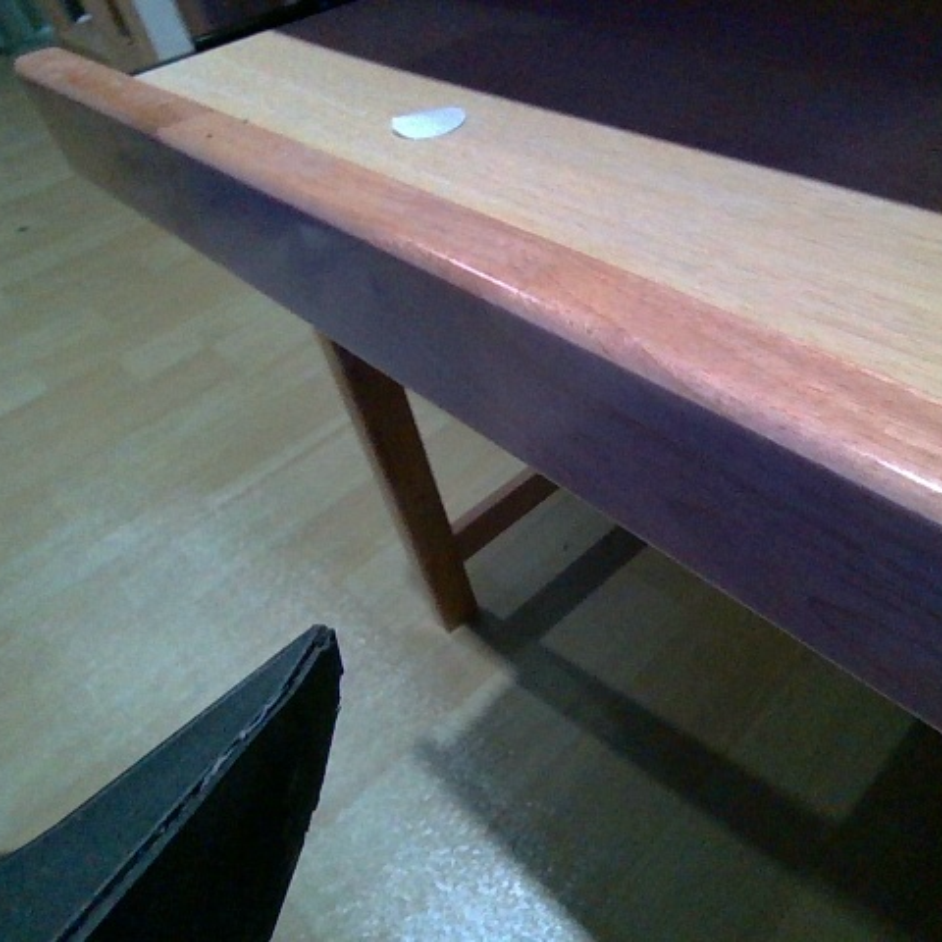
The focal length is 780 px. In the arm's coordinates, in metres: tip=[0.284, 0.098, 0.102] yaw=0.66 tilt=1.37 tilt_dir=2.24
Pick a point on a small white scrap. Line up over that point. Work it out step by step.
Small white scrap: pixel (428, 120)
Going straight down, the gripper lands at: (647, 694)
Offset right in the image: about -0.064 m
Offset up in the image: about 0.218 m
Image right, in the arm's axes = (cos(yaw), sin(yaw)) = (cos(0.66), sin(0.66)) = (0.790, 0.613)
Image up, in the arm's axes = (-sin(yaw), cos(yaw)) = (-0.613, 0.790)
Move = offset right * image right + offset up * image up = -0.064 * (0.790, 0.613) + 0.218 * (-0.613, 0.790) = (-0.184, 0.133) m
Goal = tip + move = (0.284, 0.098) + (-0.184, 0.133) = (0.100, 0.231) m
Distance to move = sqrt((-0.184)^2 + 0.133^2) = 0.227 m
Lined up before the move (within 0.02 m)? 0.227 >= 0.02, so no
